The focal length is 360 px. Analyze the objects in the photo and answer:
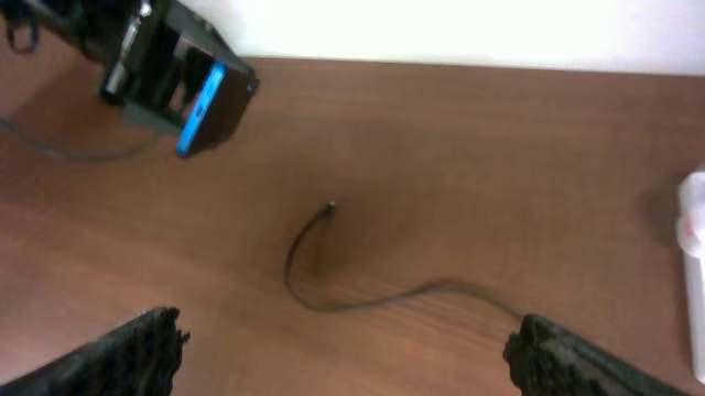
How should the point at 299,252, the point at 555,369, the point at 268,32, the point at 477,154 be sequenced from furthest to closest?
the point at 268,32 > the point at 477,154 > the point at 299,252 > the point at 555,369

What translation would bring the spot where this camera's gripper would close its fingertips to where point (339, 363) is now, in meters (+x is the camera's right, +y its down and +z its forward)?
(-0.009, 0.126, 0.248)

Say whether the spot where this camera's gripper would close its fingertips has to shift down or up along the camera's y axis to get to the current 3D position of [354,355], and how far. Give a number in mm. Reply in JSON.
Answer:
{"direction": "down", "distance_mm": 119}

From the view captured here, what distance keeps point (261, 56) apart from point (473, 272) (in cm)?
58.3

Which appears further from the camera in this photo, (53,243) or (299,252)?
(53,243)

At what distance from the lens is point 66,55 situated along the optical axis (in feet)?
2.882

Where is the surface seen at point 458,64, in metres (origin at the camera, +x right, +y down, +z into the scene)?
(0.177, -0.214, 0.576)

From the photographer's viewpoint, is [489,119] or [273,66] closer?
[489,119]

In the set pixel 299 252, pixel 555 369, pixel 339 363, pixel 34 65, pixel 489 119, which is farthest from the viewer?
pixel 34 65

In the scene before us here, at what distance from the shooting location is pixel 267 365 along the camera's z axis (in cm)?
35.4

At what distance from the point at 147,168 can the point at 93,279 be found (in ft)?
0.626

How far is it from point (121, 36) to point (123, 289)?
0.997ft

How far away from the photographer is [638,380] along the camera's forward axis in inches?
2.36

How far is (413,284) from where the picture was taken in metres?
0.375

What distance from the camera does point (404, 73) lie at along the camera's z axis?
590mm

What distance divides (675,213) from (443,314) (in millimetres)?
262

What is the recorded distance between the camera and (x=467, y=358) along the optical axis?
324 millimetres

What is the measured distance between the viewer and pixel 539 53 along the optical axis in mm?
516

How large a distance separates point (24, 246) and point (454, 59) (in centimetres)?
71.5

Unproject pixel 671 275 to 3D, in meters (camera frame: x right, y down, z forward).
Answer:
(0.300, 0.074, 0.330)

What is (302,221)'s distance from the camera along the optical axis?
0.452 metres

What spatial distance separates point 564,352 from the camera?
74 mm

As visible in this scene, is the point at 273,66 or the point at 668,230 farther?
the point at 273,66

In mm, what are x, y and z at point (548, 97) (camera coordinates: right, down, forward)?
(277, -139, 496)

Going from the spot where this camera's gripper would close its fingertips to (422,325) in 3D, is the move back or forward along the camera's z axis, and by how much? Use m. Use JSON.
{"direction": "forward", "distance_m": 0.254}

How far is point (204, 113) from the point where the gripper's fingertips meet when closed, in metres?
0.247

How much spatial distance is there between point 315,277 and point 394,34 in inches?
16.13
